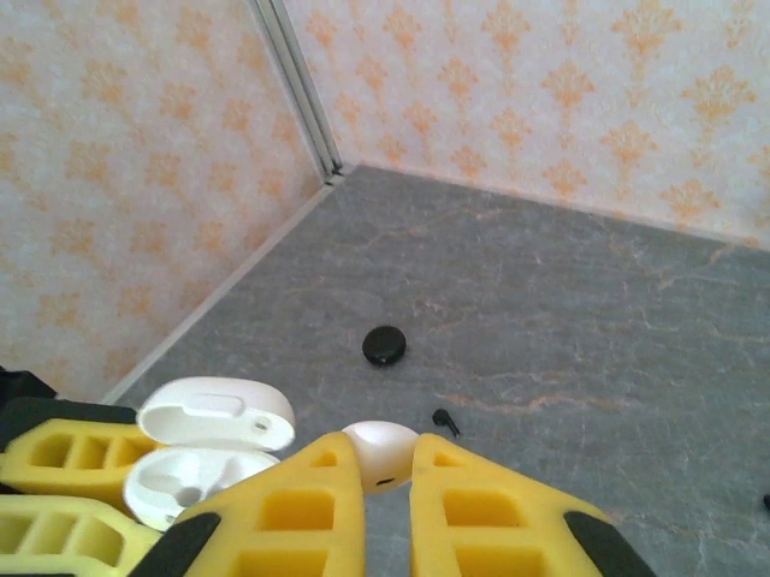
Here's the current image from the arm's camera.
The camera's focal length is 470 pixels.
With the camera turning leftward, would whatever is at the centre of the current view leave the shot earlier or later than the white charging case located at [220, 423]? earlier
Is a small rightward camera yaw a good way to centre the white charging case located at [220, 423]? no
